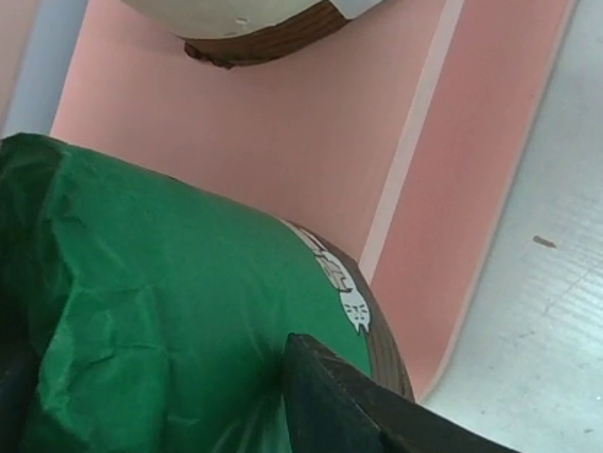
**I'm wondering how far the surface at x=398, y=436 is from the surface at x=428, y=381. Measure in centimeters. No need to be exact.**
approx. 30 cm

**How far is the surface at x=405, y=284 from the surface at x=151, y=149? Measure in centimeters. No need to be exact.**
approx. 18 cm

**How far into the scene is the surface at x=159, y=417, counting from the camera? Measure in centimeters. No need to be exact.**
approx. 11 cm

**Guess how far the surface at x=151, y=149 is from the lens. Measure in centimeters. No need to be exact.**
approx. 27 cm

**Order the surface at x=383, y=151 and the surface at x=405, y=284 by distance to the camera: which is closest?**
the surface at x=383, y=151

**Does the surface at x=398, y=436 sit beyond the 4 cm mark from the camera?**
yes

**please estimate depth for the surface at x=428, y=381
Measure in centimeters. No need to be exact.**
approx. 37 cm

**Can you tell how far the surface at x=158, y=193 is from the camera? Measure in centimeters. No need to be exact.**
approx. 14 cm

